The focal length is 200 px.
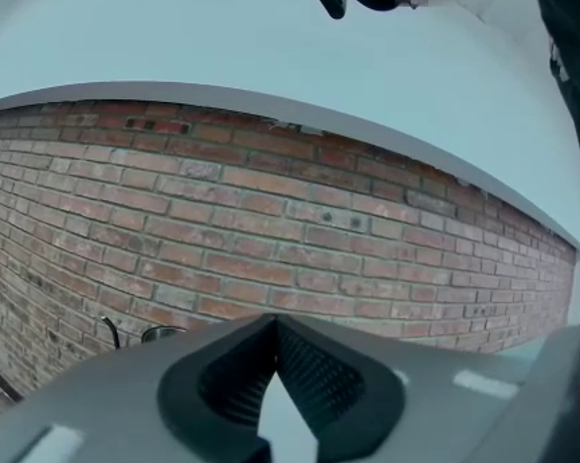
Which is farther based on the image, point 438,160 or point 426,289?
point 426,289

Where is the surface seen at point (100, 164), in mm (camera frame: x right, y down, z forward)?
(-565, -195, 444)

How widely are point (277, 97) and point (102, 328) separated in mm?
776

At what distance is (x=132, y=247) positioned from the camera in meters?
0.454

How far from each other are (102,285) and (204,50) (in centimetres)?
68.7

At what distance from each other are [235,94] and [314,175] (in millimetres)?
286

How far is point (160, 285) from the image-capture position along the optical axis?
46.3cm

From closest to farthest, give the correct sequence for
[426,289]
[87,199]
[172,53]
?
[172,53], [87,199], [426,289]

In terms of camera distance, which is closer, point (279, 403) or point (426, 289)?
point (279, 403)

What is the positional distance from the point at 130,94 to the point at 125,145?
149mm

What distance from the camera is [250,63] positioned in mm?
383

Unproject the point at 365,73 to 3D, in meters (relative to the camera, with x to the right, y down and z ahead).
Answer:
(0.204, -0.407, 0.428)

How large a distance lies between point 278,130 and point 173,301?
0.540 meters

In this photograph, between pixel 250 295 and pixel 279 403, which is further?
pixel 250 295

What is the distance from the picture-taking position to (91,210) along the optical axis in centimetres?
43.5

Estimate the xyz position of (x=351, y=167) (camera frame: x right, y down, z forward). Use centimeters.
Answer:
(17.6, -18.2, 55.5)

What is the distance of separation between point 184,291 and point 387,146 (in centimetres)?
66.9

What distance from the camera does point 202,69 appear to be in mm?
366

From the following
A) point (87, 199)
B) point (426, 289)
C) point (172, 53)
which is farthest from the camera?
point (426, 289)

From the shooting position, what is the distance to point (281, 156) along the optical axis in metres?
0.526

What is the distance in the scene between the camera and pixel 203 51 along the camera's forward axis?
0.367 meters

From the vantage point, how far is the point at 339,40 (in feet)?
1.388

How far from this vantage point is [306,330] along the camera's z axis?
9.0cm
